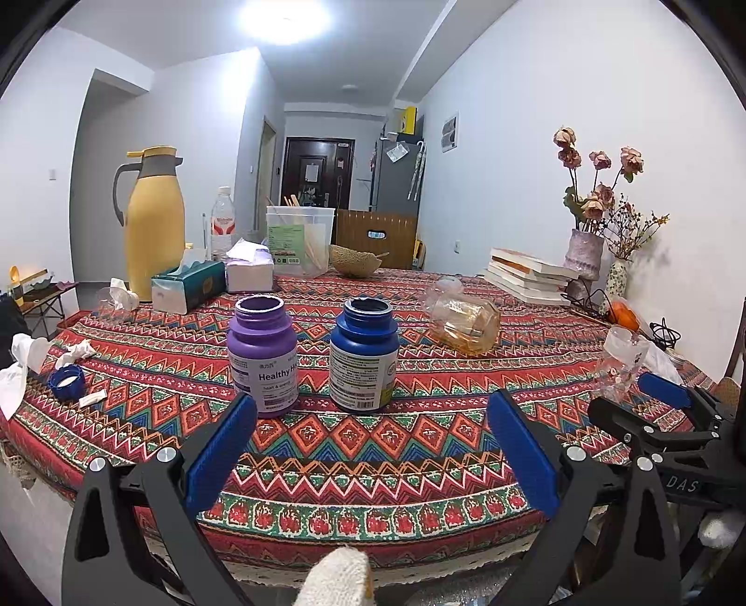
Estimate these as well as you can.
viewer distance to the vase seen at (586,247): 27.2 inches.
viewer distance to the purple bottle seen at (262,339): 8.3 inches.
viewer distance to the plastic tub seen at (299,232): 25.5 inches.
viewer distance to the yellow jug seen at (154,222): 15.9 inches.
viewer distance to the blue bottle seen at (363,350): 9.2 inches.
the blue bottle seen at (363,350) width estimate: 2.3 inches.
